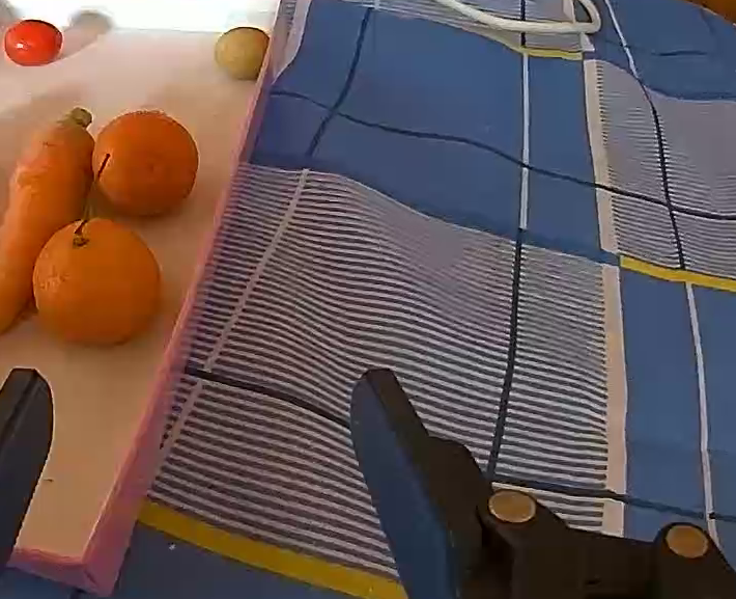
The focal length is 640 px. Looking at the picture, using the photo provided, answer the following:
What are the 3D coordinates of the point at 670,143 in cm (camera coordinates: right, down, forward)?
(16.8, -7.5, 31.0)

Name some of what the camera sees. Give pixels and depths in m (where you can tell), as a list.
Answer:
- small tan fruit (243,53): 0.281 m
- pink-rimmed tray (145,387)
- carrot (33,227): 0.191 m
- tomato (33,43): 0.276 m

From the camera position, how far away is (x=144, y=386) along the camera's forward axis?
18.3 cm

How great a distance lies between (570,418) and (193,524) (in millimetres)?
121

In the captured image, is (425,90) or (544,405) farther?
(425,90)

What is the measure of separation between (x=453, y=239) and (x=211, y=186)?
98 mm

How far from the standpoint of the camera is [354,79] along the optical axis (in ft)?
1.014

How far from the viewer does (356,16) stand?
1.095 feet

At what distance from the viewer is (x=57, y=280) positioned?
170mm

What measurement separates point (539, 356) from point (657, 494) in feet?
0.212

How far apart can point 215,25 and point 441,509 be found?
30.6cm

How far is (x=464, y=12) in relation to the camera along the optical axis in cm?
33.5

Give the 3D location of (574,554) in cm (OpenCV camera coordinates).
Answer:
(2.9, 3.4, 7.8)

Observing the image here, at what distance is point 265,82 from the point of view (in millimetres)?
257

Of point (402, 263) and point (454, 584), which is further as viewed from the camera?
point (402, 263)

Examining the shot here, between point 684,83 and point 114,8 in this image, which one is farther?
point 684,83

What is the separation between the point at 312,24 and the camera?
330 millimetres

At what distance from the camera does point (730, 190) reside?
295mm
